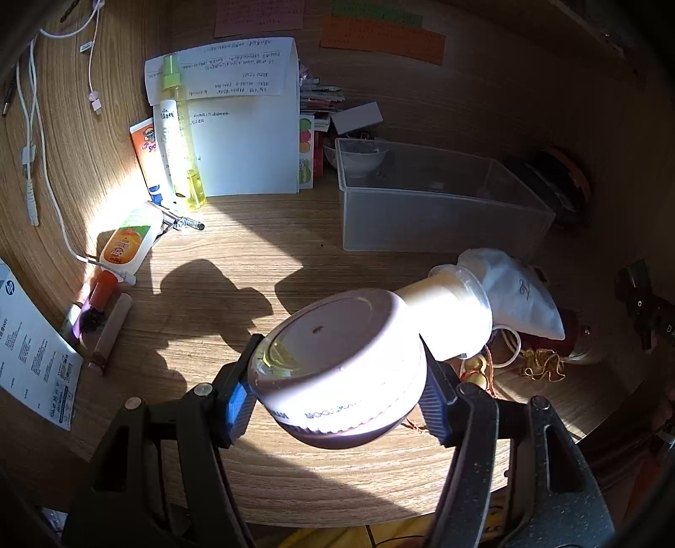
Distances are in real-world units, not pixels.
Input: how far point (525, 396) from point (222, 380)
Output: 21.7cm
Input: how far point (395, 124) from point (260, 102)
Output: 25.1cm
Input: how far point (247, 400) from point (226, 331)
Output: 12.2cm
Input: What's the distance from my viewpoint to point (222, 380)?
Output: 7.9cm
Input: Checking: how far is point (226, 331) from my camera right now?
Output: 18.9cm
Input: Point (247, 400) is how far from the camera?
Output: 8.0cm
Input: Determine whether point (525, 396) is positioned farther from the camera than point (395, 124).
Output: No
Input: What is the distance between the camera and point (260, 102)?
Output: 25.3cm
